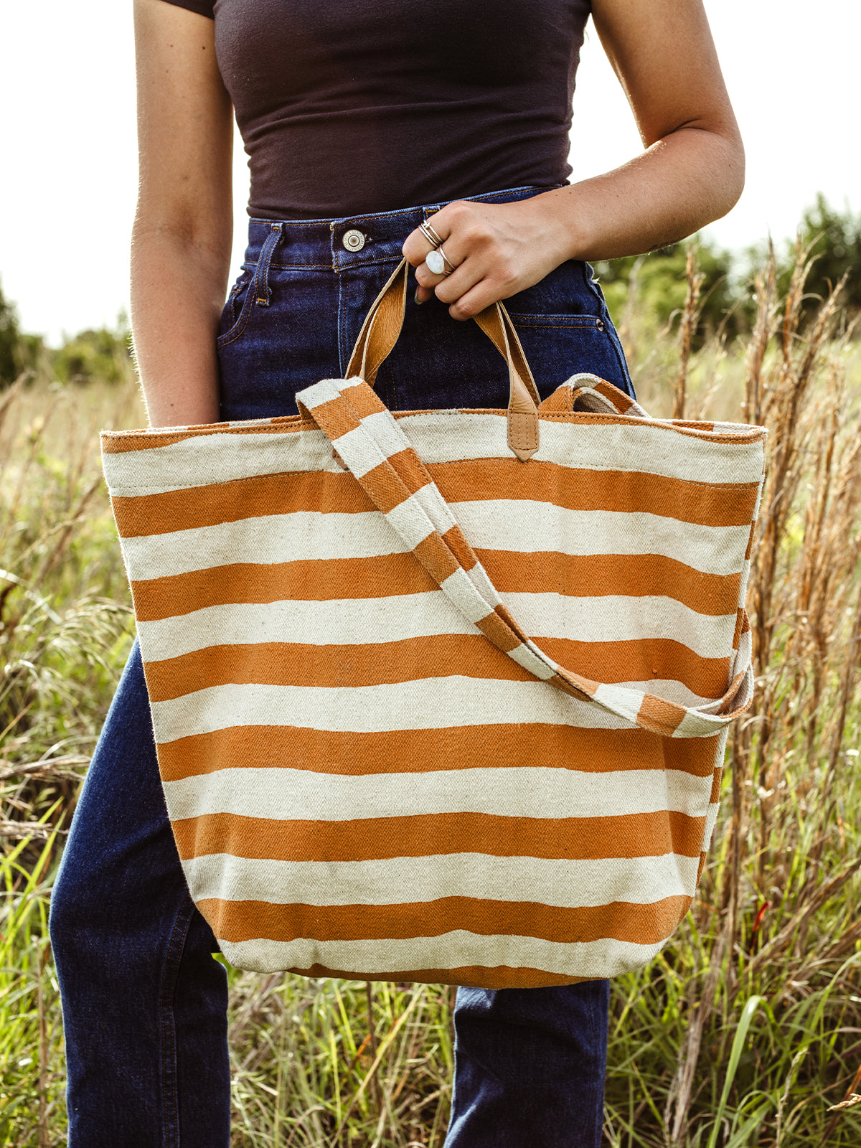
**width of the bag handle @ (465, 572)? Give it in centimetres. No need to be exact. Don't use digits.**
four centimetres

**The striped tote bag @ (441, 669) to the belt loop @ (264, 267), how far? Give it in centimetres. No need to be exact. Don't use digits.**
thirty-seven centimetres

**would the striped tote bag @ (441, 669) be more than 130 centimetres across
Return a boolean.**
false

**Determine the distance from the denim waistband @ (333, 232) to the bag handle @ (465, 572). Give it in centimetres. No need to be exact. Don't use digits.**
thirty-one centimetres

**Not the length, the width: how wide is the denim waistband @ (333, 232)? Give it in centimetres. No need to be exact. Don't use digits.**
four centimetres

**Estimate the physical length of the belt loop @ (264, 267) from the picture. Give it in centimetres. No need to be exact. Don't use digits.**
seven centimetres

